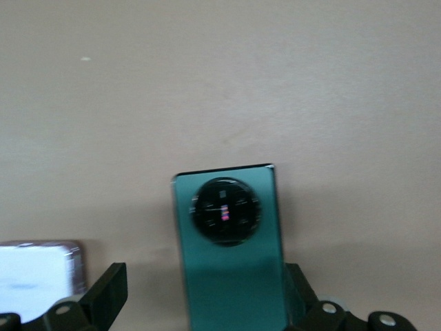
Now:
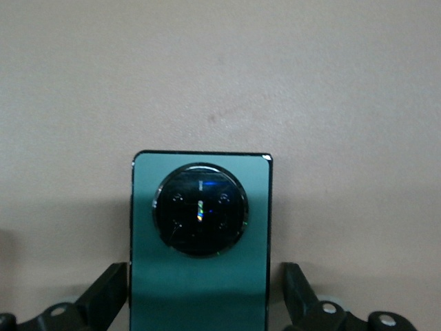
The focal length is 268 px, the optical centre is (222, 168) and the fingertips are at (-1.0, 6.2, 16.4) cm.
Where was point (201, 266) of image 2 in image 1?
[231, 252]
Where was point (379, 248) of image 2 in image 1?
[373, 225]
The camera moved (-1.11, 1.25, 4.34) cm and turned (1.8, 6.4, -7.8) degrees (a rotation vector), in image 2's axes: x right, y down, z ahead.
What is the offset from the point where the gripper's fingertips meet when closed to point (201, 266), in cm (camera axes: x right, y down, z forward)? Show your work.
Match in image 1: (231, 252)
Lens distortion: small
With the camera's turn undone = (231, 252) rotated by (-1.8, -6.4, 7.8) degrees = (189, 260)
Parallax in x = 189 - 201 = -12 px
Pixels from centre = 189 - 222 = -33 px
Depth = (focal length * move right - pixels from centre * move ahead) / parallax = (268 * (-1.11) - (-33) * 4.34) / (-12) = (-297.48 - (-143.22)) / (-12) = -154.26 / (-12) = 12.9 cm
Right of the camera = (x - centre x) * depth / focal length = (201 - 222) * 12.9 / 268 = -1.0 cm
Down from the camera = (y - centre y) * depth / focal length = (266 - 168) * 12.9 / 268 = 4.7 cm
Offset = (right, down, depth) - fingertips = (-1.0, 4.7, 12.9) - (-1.0, 6.2, 16.4) = (0.0, -1.5, -3.5) cm
Between the fingers? no
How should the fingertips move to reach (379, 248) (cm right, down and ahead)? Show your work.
Match in image 1: (373, 225)
Lens distortion: small
With the camera's turn undone = (373, 225) rotated by (-1.8, -6.4, 7.8) degrees = (328, 248)
Parallax in x = 328 - 379 = -51 px
Pixels from centre = 328 - 222 = 106 px
Depth = (focal length * move right - pixels from centre * move ahead) / parallax = (268 * (-1.11) - 106 * 4.34) / (-51) = (-297.48 - 460.04) / (-51) = -757.52 / (-51) = 14.9 cm
Right of the camera: about 8.9 cm
Down from the camera: about 4.5 cm
Offset = (right, down, depth) - fingertips = (8.9, 4.5, 14.9) - (-1.0, 6.2, 16.4) = (9.9, -1.7, -1.5) cm
Between the fingers? no
